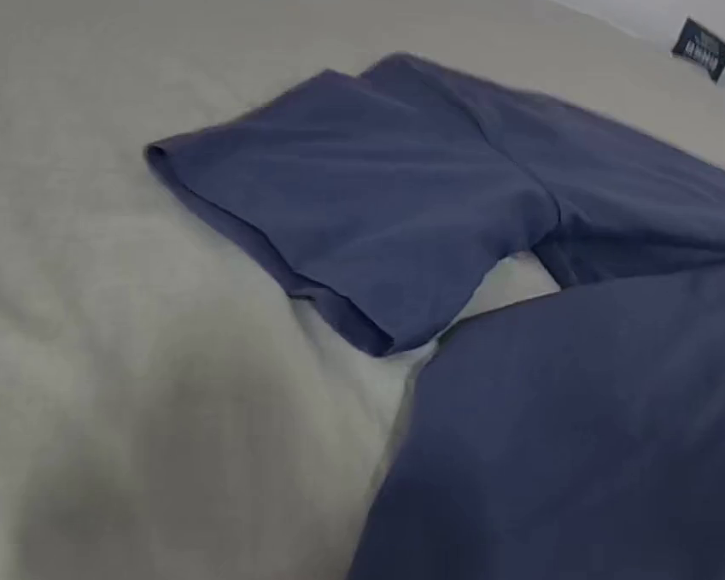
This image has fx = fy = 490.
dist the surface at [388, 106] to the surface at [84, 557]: 33.8 centimetres
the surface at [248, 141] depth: 29.3 centimetres
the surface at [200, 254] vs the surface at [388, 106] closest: The surface at [200, 254]
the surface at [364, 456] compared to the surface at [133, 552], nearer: The surface at [133, 552]
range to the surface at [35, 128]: 27.9 centimetres
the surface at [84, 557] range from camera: 13.3 centimetres
